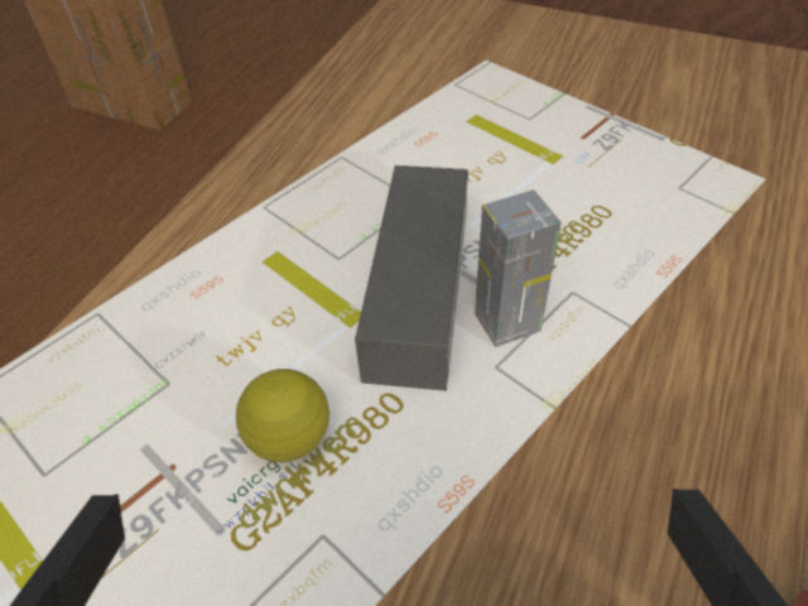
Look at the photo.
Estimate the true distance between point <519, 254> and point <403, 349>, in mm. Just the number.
70

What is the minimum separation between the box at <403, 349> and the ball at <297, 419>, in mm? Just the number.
24

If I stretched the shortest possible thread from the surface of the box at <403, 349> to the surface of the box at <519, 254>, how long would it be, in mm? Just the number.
10

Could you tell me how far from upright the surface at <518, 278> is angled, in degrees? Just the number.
0

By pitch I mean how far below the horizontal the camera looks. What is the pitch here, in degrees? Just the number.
49

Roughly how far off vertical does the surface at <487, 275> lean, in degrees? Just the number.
0

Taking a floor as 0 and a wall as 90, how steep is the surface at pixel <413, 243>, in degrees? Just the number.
0

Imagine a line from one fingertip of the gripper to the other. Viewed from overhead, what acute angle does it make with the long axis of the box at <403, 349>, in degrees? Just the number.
82

